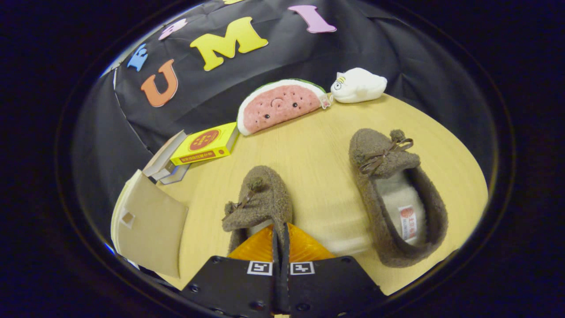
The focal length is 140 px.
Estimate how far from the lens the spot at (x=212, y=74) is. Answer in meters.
0.530 meters.

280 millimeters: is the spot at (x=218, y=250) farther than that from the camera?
Nope.

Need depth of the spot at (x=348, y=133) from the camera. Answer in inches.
11.8 inches.

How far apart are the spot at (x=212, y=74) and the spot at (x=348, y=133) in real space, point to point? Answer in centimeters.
73.5 centimeters.

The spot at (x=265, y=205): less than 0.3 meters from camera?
Yep.

